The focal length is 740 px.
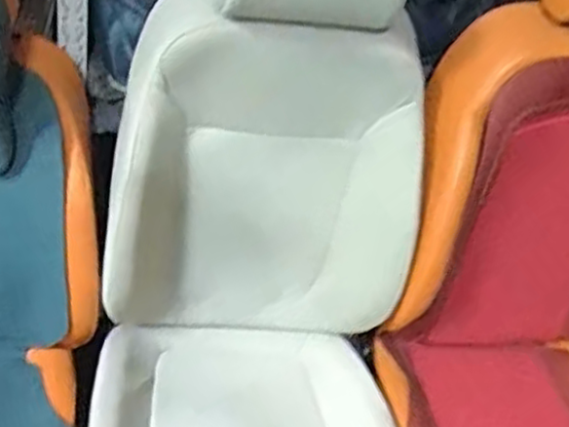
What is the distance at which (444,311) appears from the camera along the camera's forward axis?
4.708 ft

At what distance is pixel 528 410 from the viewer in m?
1.368

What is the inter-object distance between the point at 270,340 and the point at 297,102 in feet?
1.466

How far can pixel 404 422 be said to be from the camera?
1.259m

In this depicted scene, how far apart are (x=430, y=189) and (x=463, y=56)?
0.205 m

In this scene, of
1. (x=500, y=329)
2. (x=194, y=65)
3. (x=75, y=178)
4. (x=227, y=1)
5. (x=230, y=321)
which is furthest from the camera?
(x=500, y=329)

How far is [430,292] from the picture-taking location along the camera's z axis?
1.241 metres

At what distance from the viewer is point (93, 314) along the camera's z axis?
130.4 cm

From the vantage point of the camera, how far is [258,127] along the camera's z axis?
1.147 m

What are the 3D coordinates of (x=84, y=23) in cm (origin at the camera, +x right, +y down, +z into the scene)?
(-32.4, -30.8, 115.0)

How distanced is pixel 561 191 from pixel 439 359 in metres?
0.367

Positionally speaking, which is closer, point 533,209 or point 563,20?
point 563,20

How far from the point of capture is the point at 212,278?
1.282 m

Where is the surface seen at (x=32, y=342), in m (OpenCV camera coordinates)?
(-0.477, 0.245, 1.350)

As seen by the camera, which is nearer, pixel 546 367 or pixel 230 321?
pixel 230 321

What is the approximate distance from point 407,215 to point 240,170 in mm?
275

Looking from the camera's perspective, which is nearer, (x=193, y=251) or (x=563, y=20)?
(x=563, y=20)

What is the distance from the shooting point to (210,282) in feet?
4.215

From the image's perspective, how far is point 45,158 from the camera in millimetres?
1139

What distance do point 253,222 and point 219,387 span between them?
0.302m

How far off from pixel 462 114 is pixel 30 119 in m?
0.648

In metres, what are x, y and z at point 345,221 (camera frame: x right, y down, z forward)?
(0.096, 0.012, 1.232)

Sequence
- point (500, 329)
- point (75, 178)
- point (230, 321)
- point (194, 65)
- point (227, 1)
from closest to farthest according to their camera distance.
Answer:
point (227, 1) → point (194, 65) → point (75, 178) → point (230, 321) → point (500, 329)
